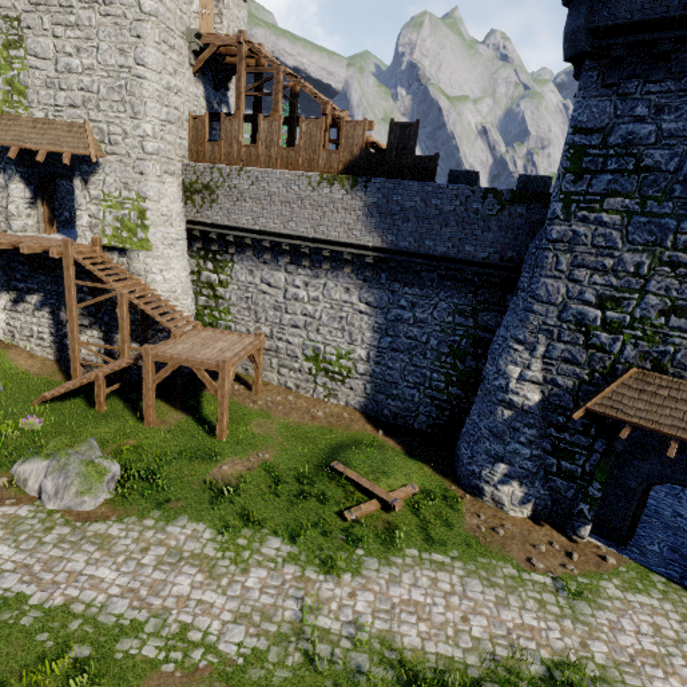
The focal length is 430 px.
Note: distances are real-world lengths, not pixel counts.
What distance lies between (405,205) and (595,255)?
689 cm

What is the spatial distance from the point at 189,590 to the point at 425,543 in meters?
6.62

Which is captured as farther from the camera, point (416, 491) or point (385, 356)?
point (385, 356)

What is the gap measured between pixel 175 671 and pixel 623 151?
53.4 ft

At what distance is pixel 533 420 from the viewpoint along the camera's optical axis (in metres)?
14.0

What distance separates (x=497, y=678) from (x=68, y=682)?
28.1 feet

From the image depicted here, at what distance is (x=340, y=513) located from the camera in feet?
44.3

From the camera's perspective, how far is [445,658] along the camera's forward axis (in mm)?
9385

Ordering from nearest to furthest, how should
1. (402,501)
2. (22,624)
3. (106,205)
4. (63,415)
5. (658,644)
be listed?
(22,624), (658,644), (402,501), (63,415), (106,205)

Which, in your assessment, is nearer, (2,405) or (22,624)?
(22,624)

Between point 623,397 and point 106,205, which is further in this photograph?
point 106,205

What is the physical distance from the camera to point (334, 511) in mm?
13598

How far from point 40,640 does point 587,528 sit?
578 inches

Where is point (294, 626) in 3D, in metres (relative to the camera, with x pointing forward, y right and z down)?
(9.71, -1.11, 6.43)

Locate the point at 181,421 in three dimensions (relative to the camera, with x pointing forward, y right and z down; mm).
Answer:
(17264, -6552, 3170)

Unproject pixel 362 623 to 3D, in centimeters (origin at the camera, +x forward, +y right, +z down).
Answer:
(996, 45, 653)

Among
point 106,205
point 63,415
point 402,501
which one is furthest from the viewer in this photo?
point 106,205

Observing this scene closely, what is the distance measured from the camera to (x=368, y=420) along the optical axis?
19185 millimetres

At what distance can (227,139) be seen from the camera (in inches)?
765

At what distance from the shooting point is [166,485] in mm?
13763

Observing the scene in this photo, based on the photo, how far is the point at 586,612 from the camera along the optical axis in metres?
11.0

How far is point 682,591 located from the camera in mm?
12040

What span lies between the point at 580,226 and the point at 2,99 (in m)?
23.0
